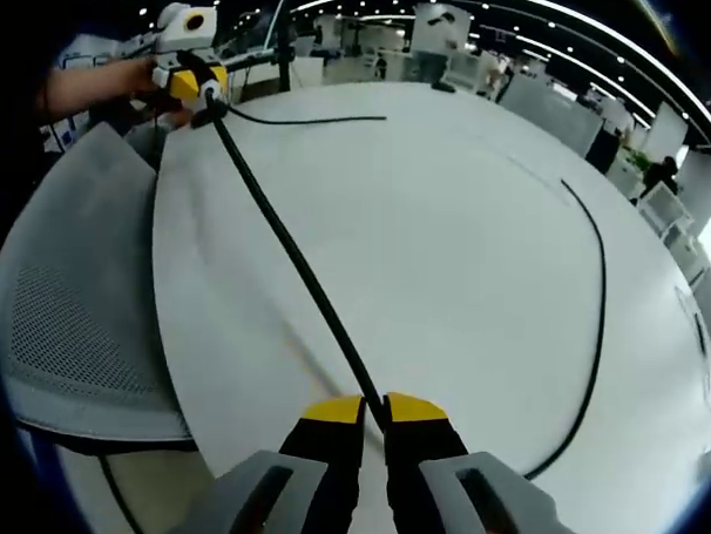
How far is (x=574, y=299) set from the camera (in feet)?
0.614

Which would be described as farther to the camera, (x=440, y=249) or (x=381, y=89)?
(x=381, y=89)

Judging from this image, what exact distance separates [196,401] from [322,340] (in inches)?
4.01

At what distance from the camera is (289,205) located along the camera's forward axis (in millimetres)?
245

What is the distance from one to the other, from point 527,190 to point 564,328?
0.238 meters

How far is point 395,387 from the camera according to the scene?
0.467 ft

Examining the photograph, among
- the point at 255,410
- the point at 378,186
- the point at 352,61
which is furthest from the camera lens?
the point at 352,61

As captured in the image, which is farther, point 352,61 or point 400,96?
point 352,61

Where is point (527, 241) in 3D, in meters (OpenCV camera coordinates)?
(0.196, -0.031, 0.235)

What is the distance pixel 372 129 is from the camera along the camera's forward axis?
1.265ft

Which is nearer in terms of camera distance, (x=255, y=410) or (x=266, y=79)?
(x=255, y=410)

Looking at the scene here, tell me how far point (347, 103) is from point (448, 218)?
0.430 meters

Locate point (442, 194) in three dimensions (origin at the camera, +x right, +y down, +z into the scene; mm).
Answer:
(102, -87, 272)

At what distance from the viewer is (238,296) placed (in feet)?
0.583

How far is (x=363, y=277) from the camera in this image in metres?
0.194

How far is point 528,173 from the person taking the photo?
0.353 metres

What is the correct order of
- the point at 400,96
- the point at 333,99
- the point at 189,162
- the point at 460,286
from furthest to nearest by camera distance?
the point at 400,96, the point at 333,99, the point at 189,162, the point at 460,286

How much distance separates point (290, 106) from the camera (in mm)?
482

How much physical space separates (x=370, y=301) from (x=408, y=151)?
10.17 inches

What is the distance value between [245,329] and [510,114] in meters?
1.096

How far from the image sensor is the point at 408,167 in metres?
0.306

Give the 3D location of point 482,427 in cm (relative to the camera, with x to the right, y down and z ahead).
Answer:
(8.3, 10.6, 12.3)

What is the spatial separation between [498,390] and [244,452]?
0.571ft
